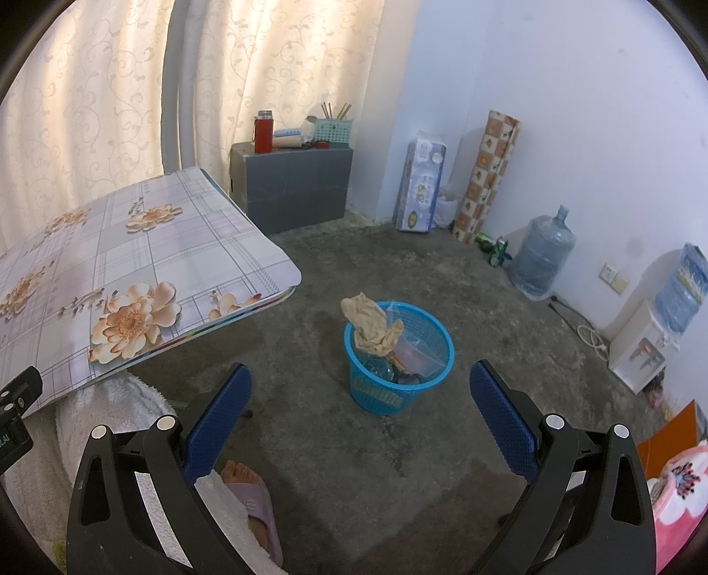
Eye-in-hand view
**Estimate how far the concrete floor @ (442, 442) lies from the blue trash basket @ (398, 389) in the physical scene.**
about 257 mm

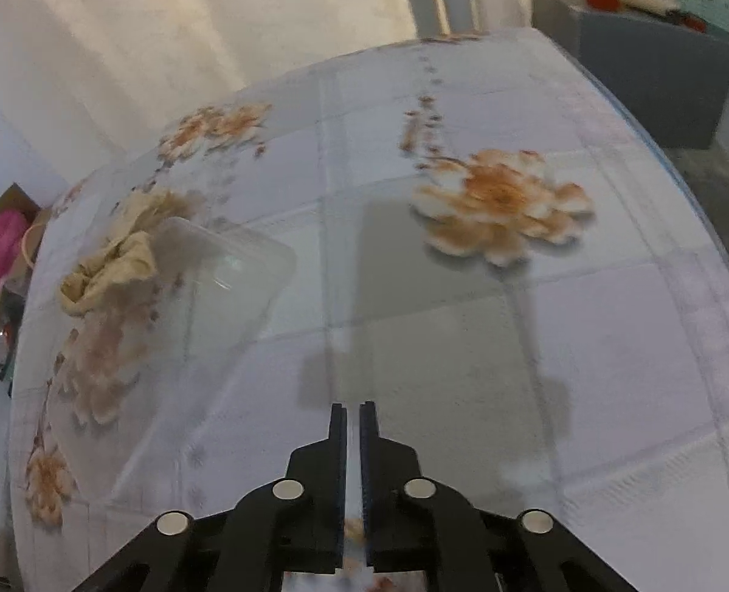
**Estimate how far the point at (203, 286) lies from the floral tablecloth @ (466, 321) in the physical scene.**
about 153 mm

